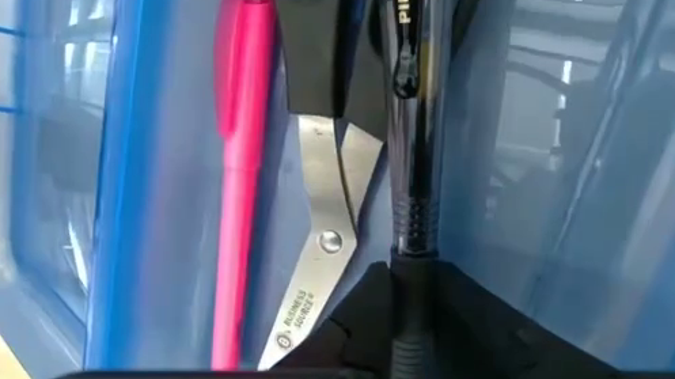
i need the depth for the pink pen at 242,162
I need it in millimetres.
Estimated at 138 mm.
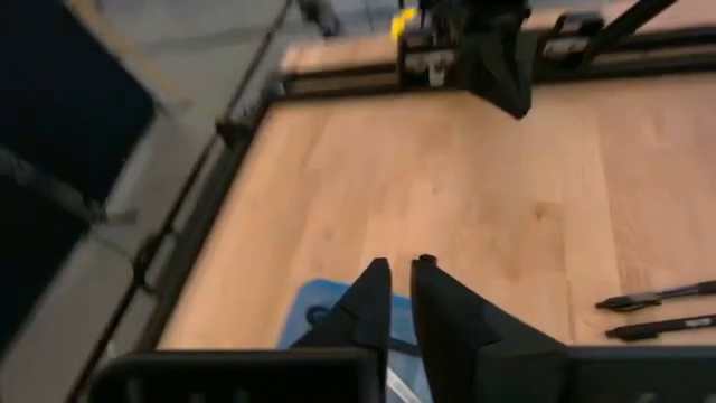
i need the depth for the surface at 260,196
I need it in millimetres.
Estimated at 595 mm.
